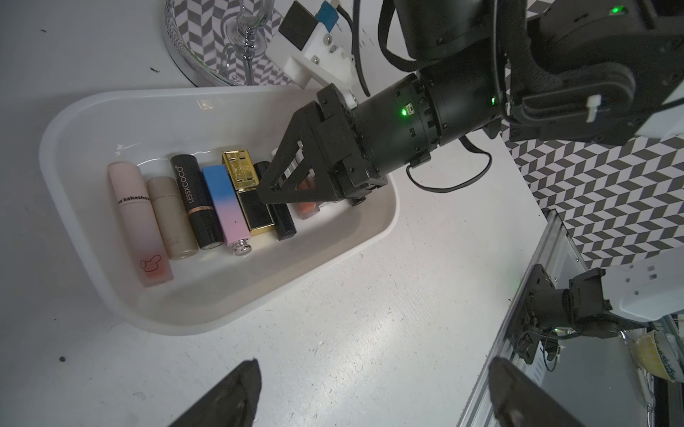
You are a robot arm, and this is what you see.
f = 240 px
The depth gap between the spot at pixel x=365, y=154 and the farther tabletop at x=369, y=332 is 10 centimetres.
As for the spot at pixel x=266, y=348 and the spot at pixel x=246, y=45, the farther away is the spot at pixel x=246, y=45.
The camera is separated from the spot at pixel x=263, y=277 by 24 centimetres.
From where the picture was taken, the spot at pixel x=91, y=403 is about 17 centimetres away.
The distance between the lens and the spot at pixel x=186, y=129 is 21 centimetres.
A string stretched from the tabletop at x=369, y=332 to the spot at pixel x=266, y=348 would measure 12 centimetres.
Relative to the camera, the spot at pixel x=132, y=47 sits at a depth of 24 centimetres.
